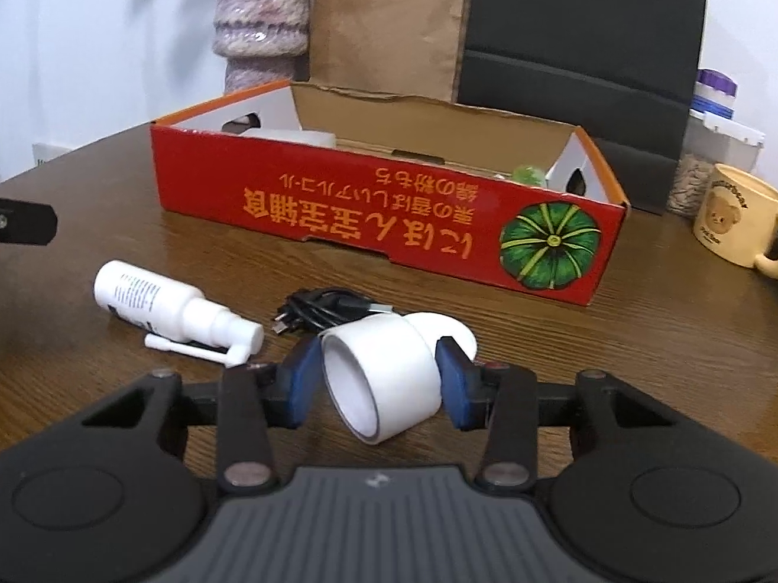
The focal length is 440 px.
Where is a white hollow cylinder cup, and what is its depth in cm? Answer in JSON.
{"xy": [382, 378], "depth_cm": 12.7}
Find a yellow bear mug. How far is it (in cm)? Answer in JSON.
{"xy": [740, 216], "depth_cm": 31.2}
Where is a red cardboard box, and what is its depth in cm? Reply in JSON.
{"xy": [408, 186], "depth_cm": 25.0}
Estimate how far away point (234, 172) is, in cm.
28.2
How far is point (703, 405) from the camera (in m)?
0.179
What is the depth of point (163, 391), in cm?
7.8
